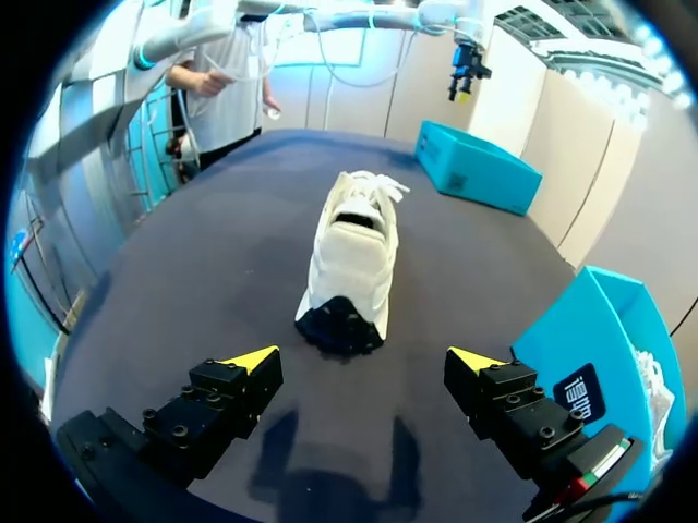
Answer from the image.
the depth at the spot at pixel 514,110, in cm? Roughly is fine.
131 cm.
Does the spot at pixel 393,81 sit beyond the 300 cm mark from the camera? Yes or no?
No.
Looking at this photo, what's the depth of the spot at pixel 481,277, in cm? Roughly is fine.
32 cm.
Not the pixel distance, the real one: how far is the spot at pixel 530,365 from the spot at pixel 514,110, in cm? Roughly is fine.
216 cm.
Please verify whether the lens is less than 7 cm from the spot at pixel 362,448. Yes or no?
No.
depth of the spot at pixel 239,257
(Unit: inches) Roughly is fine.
11 in.
